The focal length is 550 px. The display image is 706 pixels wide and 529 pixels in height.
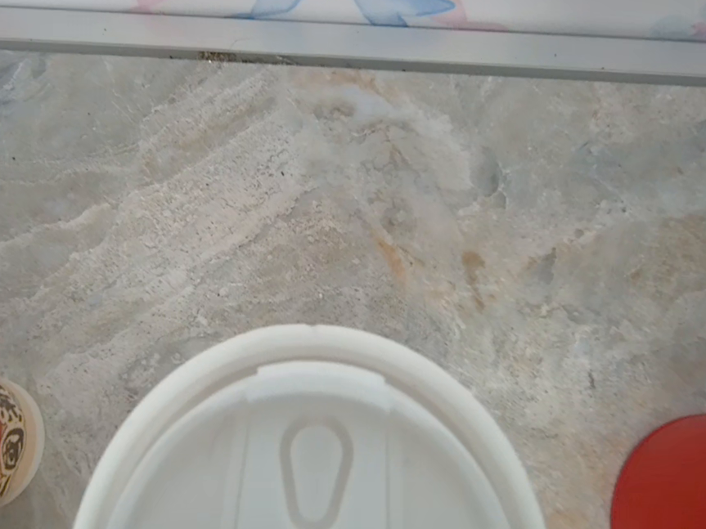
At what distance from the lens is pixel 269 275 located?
28.6 centimetres

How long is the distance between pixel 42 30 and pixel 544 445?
13.72 inches

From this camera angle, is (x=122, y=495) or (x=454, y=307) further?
(x=454, y=307)

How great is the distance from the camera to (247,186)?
11.70 inches

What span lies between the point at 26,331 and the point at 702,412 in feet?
1.12

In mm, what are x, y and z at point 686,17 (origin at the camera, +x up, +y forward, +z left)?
(132, 337, -191)

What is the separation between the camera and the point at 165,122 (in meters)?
0.30

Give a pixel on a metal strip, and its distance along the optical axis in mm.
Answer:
(332,42), 328 mm

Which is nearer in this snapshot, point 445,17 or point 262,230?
point 262,230

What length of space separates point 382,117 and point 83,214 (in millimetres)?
170

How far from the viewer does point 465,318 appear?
11.22 inches

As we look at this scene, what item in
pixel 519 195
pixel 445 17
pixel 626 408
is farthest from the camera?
pixel 445 17

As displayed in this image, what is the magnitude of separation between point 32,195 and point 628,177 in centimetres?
32.2

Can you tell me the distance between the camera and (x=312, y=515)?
8.6 centimetres

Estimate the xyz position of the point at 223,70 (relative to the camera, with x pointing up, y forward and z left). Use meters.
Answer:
(0.102, 0.314, 0.075)

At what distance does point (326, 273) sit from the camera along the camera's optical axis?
0.943 ft

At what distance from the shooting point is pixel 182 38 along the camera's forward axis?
321mm

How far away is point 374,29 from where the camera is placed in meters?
0.34
